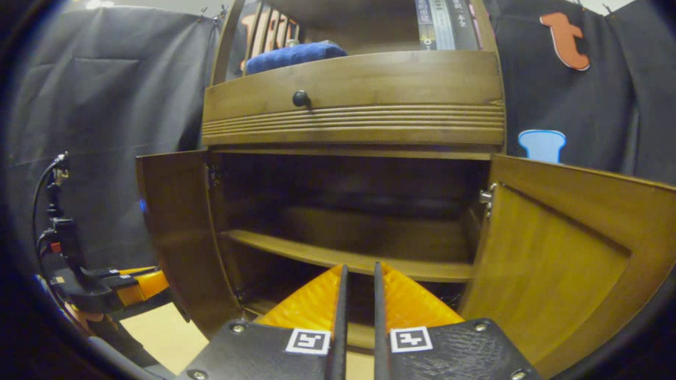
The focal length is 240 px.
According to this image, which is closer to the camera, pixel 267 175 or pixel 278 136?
pixel 278 136

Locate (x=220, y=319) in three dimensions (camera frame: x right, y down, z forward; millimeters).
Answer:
(-296, 368, 450)

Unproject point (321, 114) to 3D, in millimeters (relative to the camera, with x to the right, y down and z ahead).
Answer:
(-24, -117, 311)

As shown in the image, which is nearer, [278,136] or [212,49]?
[278,136]

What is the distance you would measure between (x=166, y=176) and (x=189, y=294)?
10.85 inches

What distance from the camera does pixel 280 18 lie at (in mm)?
574

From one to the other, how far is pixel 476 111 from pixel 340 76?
0.617 feet

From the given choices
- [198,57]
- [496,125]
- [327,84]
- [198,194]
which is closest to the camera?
[496,125]

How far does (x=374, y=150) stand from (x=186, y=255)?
421 millimetres

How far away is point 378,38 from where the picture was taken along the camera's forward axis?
574 millimetres

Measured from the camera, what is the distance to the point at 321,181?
758 millimetres

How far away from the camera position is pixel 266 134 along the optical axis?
1.164 feet

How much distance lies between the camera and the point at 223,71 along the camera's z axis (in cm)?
44.4

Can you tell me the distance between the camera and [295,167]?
788 mm

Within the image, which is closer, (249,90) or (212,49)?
(249,90)

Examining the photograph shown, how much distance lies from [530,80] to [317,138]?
0.657 m

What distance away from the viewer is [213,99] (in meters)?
0.403

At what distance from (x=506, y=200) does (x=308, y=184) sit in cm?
64.8

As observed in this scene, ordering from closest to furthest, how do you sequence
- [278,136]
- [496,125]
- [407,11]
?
1. [496,125]
2. [278,136]
3. [407,11]

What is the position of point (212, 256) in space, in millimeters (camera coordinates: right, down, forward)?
(-277, 169, 450)

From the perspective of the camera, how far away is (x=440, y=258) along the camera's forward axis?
38.5cm

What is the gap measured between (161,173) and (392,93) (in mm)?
404

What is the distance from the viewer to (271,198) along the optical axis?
2.228 feet
